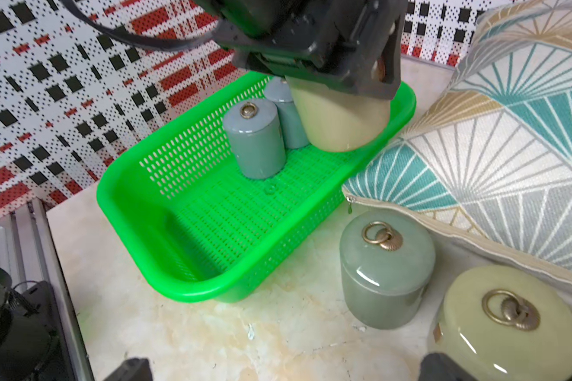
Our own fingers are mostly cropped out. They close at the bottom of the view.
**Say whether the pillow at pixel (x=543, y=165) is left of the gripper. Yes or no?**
No.

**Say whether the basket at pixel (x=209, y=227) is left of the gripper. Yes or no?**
Yes.

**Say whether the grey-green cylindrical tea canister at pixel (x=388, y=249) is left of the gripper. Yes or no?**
No.

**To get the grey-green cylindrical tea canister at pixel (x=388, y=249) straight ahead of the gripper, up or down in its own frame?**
Down.

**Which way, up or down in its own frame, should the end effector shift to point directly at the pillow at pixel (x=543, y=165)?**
Up.

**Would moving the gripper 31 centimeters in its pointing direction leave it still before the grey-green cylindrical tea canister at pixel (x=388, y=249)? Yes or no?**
No.

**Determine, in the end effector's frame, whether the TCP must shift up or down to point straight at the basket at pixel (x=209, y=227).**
Down.

